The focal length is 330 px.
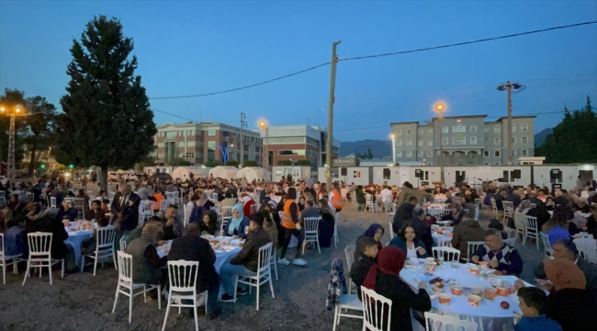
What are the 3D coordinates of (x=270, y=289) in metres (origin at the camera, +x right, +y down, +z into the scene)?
(-0.48, 2.13, 5.75)

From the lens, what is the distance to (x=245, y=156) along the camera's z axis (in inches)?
3019

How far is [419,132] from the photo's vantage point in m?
58.8

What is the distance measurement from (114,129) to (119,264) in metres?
13.9

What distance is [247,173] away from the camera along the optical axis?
30703mm

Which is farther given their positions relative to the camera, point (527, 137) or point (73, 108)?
point (527, 137)

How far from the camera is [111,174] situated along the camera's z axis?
44469 mm

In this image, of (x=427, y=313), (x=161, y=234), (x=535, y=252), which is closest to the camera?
(x=427, y=313)

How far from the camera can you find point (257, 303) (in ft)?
16.4

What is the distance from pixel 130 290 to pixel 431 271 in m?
4.01

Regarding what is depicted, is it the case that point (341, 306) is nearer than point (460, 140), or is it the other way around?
point (341, 306)

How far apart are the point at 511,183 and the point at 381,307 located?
84.2ft

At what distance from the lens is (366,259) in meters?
3.88

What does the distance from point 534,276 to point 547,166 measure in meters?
21.0

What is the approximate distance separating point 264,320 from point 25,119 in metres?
40.6

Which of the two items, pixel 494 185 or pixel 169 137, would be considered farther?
pixel 169 137

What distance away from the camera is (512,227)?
33.3 feet

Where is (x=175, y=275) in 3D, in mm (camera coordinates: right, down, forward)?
(-1586, 1420, 4324)

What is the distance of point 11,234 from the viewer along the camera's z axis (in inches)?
239

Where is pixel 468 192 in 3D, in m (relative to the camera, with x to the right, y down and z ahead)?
(6.80, 1.08, 13.34)

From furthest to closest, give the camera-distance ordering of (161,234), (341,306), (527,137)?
(527,137), (161,234), (341,306)

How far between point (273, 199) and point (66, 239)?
7.27 metres

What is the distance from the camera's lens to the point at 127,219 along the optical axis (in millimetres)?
7305
